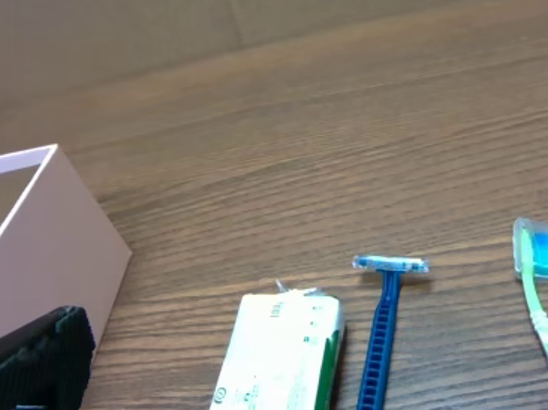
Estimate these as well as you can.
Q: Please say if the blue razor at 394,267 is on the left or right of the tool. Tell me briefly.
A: From what I can see, right.
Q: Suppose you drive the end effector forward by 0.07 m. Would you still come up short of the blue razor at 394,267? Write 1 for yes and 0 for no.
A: 1
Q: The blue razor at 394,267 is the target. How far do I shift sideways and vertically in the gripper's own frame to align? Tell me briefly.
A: You'd move 0.046 m right and 0.105 m down.
